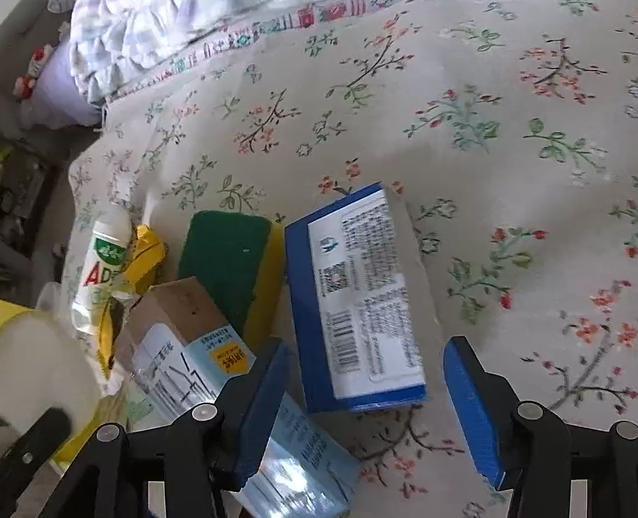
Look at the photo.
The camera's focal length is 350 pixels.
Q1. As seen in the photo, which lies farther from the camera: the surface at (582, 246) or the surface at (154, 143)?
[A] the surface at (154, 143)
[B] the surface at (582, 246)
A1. A

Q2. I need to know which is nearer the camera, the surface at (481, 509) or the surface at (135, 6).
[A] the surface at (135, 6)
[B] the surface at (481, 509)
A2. B

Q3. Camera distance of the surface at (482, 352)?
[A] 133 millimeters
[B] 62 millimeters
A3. A

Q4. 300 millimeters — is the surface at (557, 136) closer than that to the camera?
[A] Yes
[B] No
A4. A

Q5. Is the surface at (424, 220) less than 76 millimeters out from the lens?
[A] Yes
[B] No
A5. B

